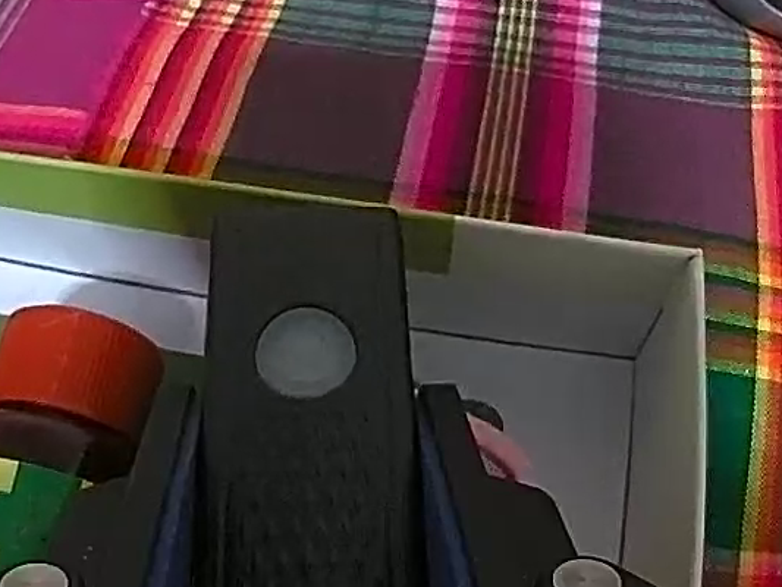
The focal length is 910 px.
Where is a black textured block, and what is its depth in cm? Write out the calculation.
Position in the image: (307, 482)
Edge pixels: (204, 442), (414, 442)
Size in the image = 414 − 204 = 210 px
Actual size ≈ 2.5 cm
Distance from the camera = focal length × actual size ÷ size in the image = 910 × 2.5 ÷ 210 = 10.8 cm
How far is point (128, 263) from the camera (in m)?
0.158
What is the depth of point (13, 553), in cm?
10.7
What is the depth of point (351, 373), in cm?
11.1
